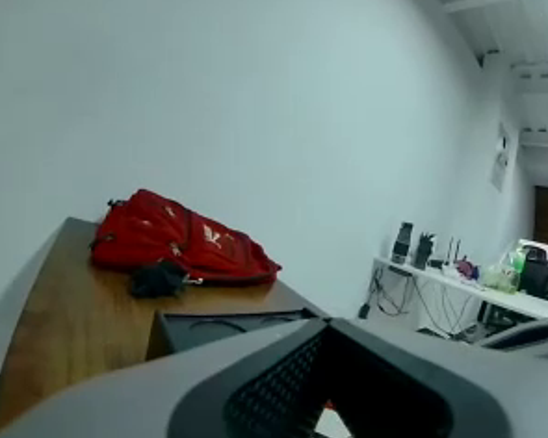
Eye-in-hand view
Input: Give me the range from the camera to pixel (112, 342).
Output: Approximately 0.35 metres
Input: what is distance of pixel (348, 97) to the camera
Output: Approximately 1.25 metres
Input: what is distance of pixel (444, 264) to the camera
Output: Approximately 1.60 metres
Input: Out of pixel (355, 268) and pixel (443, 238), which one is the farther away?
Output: Pixel (443, 238)
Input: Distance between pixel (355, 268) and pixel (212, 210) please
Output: Approximately 0.91 metres
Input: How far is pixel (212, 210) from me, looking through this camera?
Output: Approximately 1.03 metres
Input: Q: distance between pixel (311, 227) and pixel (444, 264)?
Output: Approximately 1.00 metres
